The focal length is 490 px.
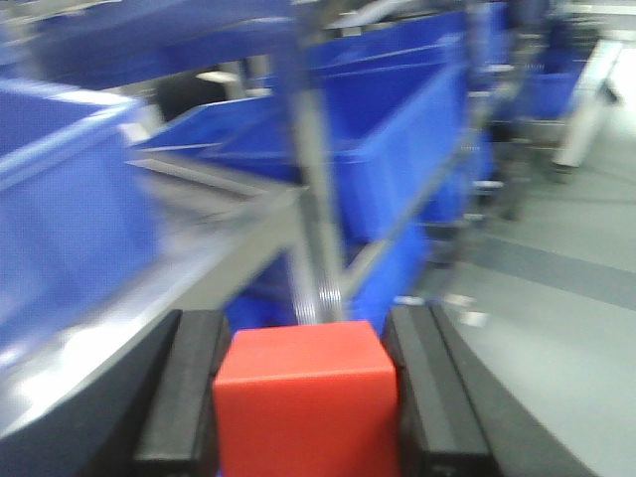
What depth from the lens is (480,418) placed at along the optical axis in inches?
3.06

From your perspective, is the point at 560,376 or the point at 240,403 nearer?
the point at 240,403

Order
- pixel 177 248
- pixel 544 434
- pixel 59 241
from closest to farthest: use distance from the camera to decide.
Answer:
pixel 544 434 → pixel 59 241 → pixel 177 248

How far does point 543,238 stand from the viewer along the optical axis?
1884 millimetres

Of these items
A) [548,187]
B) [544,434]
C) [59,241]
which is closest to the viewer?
[544,434]

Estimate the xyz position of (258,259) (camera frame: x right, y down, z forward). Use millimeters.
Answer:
(-58, 51, 596)

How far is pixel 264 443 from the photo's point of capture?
0.096 metres

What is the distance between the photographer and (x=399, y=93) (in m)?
1.151

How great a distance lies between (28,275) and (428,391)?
43.5 cm

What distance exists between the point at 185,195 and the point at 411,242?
2.863ft

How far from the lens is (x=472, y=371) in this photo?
9.1 cm

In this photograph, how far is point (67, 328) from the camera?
458 millimetres

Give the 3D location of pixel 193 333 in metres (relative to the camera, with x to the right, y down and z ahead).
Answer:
(-0.024, 0.025, 0.105)

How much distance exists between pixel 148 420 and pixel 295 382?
0.087 feet

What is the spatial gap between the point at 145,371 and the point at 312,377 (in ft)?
0.099

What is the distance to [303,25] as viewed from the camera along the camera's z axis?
0.588 m

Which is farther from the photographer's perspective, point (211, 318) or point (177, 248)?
point (177, 248)

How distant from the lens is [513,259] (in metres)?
1.804

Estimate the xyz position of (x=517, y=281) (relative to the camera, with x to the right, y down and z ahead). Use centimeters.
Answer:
(72.6, 22.0, 170.4)

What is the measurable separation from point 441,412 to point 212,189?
2.059 feet

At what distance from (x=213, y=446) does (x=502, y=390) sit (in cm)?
5.3

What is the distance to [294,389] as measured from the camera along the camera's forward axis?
0.093m

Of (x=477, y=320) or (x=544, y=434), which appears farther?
(x=477, y=320)
